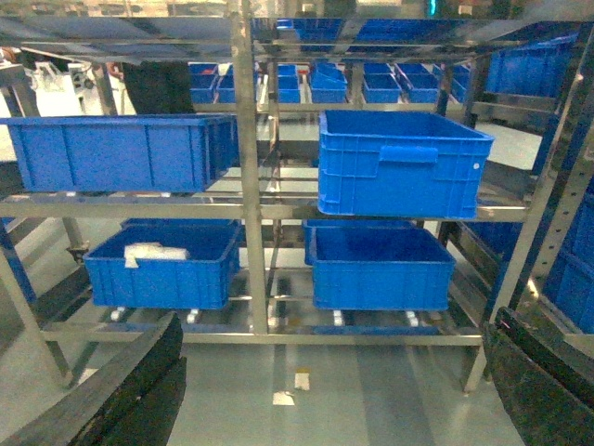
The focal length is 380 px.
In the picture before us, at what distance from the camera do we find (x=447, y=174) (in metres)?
0.710

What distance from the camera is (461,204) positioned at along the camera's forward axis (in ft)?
2.418

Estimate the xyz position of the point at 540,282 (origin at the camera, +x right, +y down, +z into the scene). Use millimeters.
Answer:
(633, 138, 999)

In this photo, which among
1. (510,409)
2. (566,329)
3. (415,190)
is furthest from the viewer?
(566,329)

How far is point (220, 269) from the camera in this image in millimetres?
1106

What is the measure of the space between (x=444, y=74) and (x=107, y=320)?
4.661ft

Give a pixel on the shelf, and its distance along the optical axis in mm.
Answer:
(247, 186), 838 mm

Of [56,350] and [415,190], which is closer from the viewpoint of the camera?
[415,190]

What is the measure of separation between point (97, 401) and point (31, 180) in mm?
1050

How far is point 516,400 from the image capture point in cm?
9.6

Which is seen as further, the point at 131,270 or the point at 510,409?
the point at 131,270

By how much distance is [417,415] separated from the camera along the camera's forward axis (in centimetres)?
113.9

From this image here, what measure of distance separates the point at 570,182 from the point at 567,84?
22.5 centimetres

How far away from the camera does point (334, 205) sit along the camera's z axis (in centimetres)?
74.8

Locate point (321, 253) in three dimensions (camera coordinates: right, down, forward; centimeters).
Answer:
(6.4, 8.1, 140.2)

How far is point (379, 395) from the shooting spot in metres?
1.201

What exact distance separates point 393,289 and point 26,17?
3.527 feet

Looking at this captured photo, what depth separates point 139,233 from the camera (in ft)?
4.461
